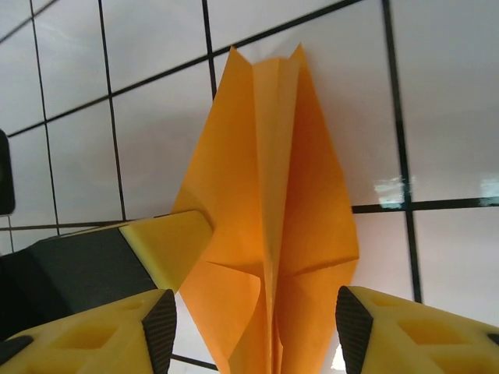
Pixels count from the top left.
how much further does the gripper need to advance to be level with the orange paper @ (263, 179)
6.5 cm
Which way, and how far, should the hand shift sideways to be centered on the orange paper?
right 0.5 cm
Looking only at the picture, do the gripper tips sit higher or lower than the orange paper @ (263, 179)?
lower
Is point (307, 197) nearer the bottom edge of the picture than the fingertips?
no
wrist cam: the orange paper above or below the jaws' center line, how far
up 1.2 cm
